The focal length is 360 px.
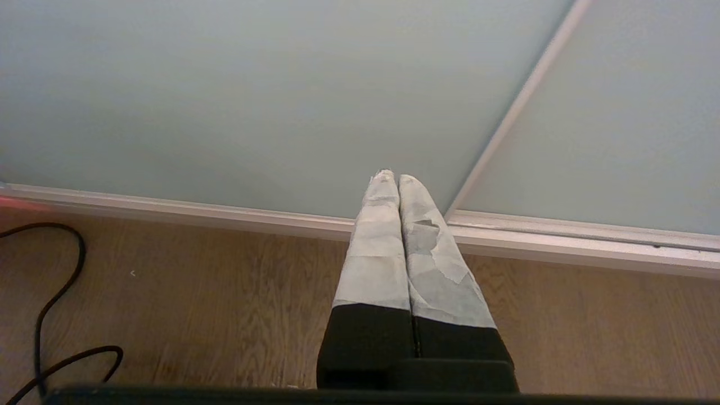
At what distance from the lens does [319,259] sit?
0.691 metres

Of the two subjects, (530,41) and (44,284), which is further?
(44,284)

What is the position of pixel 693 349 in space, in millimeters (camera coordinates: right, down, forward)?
(654, 287, 709)

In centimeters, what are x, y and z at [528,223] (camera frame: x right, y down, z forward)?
(33.6, 3.9, 72.8)

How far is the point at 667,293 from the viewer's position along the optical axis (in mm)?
775

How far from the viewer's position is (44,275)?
66.1 centimetres

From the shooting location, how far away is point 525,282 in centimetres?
77.2

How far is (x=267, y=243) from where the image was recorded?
0.701 metres

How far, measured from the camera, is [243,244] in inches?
27.47

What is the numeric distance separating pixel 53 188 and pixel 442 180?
0.737 m

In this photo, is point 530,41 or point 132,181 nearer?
point 530,41

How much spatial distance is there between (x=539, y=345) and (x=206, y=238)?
2.223 feet

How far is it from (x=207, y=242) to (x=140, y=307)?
156 mm

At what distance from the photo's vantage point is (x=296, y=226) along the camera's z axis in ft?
2.282

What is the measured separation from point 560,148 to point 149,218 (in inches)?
28.87

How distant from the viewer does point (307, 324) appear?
642 millimetres
